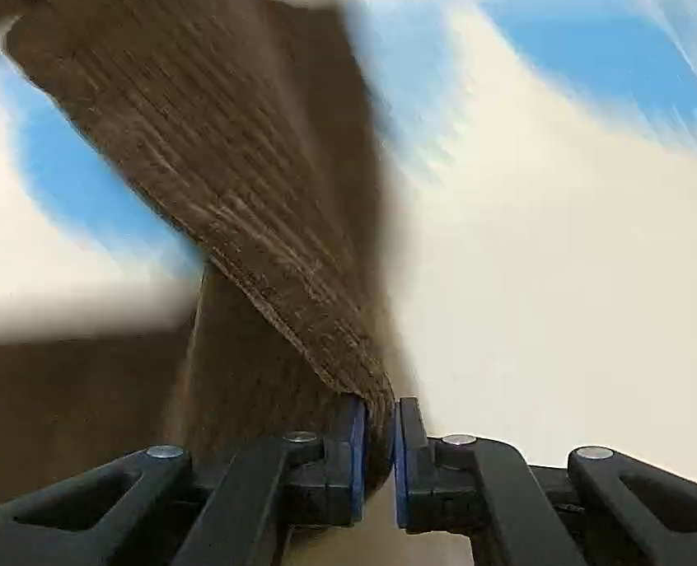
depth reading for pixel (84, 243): 27.0 cm.
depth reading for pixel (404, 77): 32.4 cm.
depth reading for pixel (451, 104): 31.3 cm.
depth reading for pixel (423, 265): 26.1 cm.
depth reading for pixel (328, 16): 34.7 cm.
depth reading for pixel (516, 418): 22.3 cm.
